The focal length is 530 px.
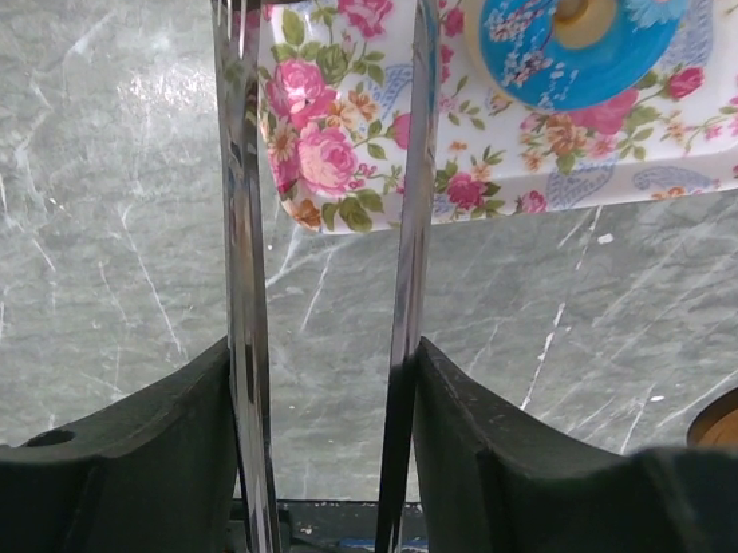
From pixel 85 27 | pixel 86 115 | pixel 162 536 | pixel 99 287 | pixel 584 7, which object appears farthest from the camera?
pixel 99 287

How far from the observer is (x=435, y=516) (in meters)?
0.095

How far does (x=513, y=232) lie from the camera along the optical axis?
10.09 inches

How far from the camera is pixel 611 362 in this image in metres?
0.317

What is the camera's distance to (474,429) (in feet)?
0.267

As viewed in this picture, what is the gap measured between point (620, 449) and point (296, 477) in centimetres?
23.5

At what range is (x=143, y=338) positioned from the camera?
294 mm

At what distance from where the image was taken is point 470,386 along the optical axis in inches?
4.02

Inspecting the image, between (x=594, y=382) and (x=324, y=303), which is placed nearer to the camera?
(x=324, y=303)

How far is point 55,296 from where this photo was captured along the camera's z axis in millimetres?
273

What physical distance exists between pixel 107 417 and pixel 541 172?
20.3 centimetres

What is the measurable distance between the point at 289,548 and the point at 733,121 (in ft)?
1.424

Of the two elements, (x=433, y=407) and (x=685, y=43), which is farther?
(x=685, y=43)

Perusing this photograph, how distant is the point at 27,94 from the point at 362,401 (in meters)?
0.240

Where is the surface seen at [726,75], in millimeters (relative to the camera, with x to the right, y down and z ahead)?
(140, -79, 209)

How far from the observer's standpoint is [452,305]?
285 millimetres

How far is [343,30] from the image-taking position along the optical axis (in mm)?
193

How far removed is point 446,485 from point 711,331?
0.938 feet

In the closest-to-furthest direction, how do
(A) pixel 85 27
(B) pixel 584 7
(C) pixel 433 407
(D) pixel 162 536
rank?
(D) pixel 162 536 < (C) pixel 433 407 < (B) pixel 584 7 < (A) pixel 85 27

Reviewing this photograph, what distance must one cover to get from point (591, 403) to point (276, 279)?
0.720ft

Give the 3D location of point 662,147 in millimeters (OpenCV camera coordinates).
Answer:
(126, -55, 228)

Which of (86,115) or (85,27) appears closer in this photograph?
(85,27)

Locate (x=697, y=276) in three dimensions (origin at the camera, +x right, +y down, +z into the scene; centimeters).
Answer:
(17.1, 0.0, 27.7)
